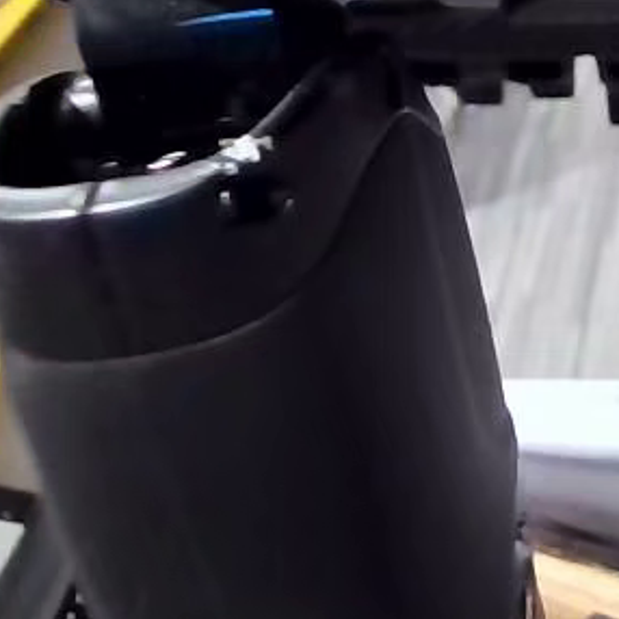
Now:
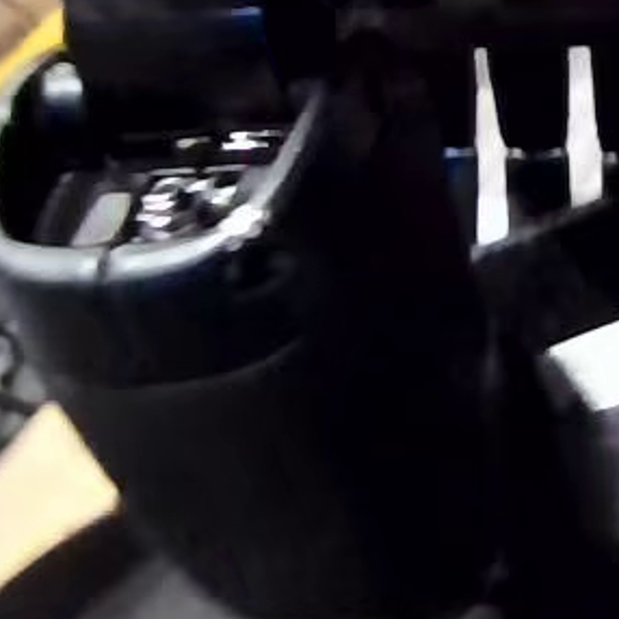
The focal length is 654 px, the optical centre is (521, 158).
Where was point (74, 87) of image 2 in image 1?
on the gripper
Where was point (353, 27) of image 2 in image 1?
on the gripper
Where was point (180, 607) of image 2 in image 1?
out of view
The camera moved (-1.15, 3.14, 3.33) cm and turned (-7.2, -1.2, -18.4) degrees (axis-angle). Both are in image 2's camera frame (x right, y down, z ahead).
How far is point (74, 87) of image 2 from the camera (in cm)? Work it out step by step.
Match in image 1: it moves with the camera, so can't triangulate
Estimated depth ~ 4.8 cm
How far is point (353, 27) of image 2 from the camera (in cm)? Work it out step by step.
Match in image 1: it moves with the camera, so can't triangulate
Estimated depth ~ 5.4 cm
